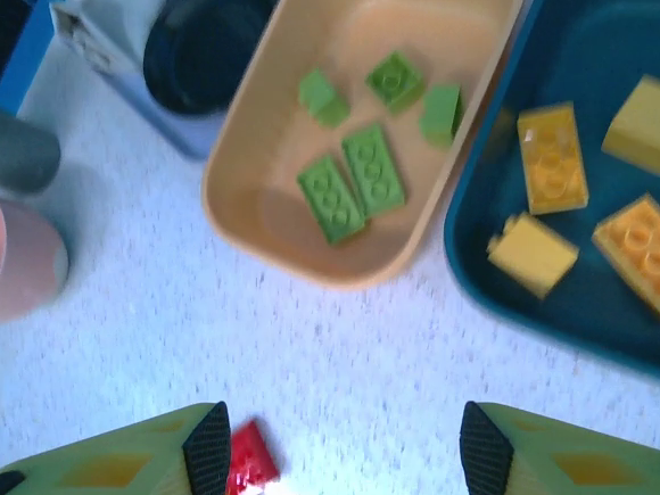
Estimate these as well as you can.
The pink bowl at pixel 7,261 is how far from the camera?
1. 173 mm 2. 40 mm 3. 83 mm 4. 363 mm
4

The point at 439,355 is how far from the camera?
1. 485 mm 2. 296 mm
2

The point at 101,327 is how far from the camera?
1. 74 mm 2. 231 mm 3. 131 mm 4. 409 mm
4

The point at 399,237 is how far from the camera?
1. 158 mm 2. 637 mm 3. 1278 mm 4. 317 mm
4

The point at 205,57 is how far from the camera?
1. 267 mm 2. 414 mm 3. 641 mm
2

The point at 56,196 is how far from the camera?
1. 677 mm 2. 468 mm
2

